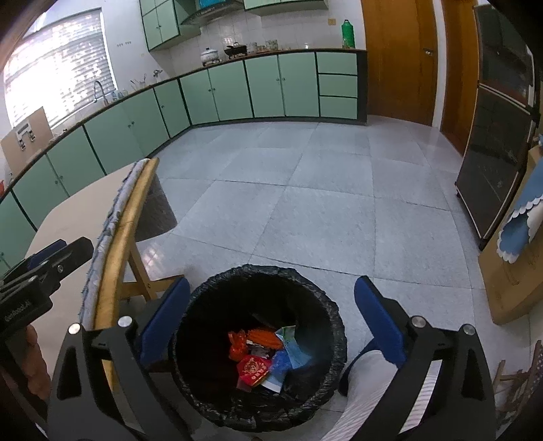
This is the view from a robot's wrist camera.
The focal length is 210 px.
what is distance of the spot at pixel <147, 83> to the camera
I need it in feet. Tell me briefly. Maybe 6.2 feet.
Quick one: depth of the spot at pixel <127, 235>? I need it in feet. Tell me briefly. Looks like 0.9 feet.
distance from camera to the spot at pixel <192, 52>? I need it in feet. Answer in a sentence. It's about 6.5 feet away.
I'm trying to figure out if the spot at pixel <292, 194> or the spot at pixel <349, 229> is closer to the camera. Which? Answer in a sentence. The spot at pixel <349, 229> is nearer.
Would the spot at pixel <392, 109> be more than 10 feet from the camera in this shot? No.
